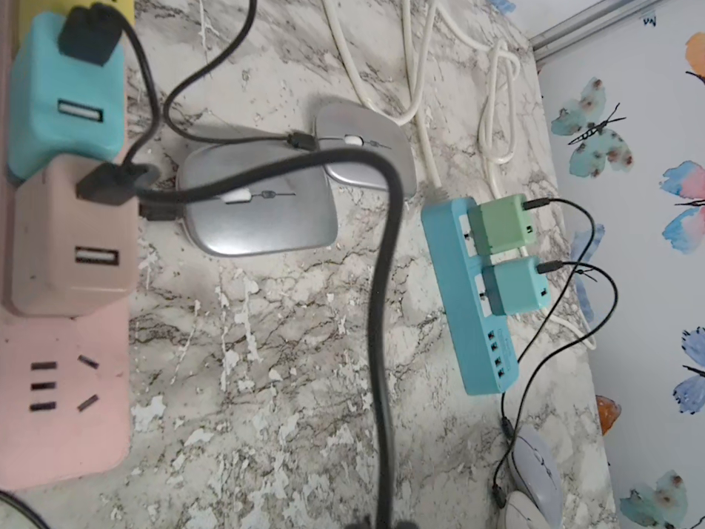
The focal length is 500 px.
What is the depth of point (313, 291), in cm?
31.6
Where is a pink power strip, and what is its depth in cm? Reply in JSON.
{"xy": [52, 364], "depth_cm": 17.4}
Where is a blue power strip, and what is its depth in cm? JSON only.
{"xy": [482, 342], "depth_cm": 41.9}
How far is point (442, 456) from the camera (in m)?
0.390
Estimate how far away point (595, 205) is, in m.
0.782
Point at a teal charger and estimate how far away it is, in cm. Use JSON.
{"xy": [67, 95], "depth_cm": 15.0}
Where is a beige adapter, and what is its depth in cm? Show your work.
Pixel: (72, 238)
Opposite edges: (13, 235), (136, 234)
Apparent size = √((136 − 13)² + (235 − 234)²) = 123 px
Actual size ≈ 3.8 cm
Depth = focal length × actual size ÷ apparent size = 500 × 3.8 ÷ 123 = 15.4 cm
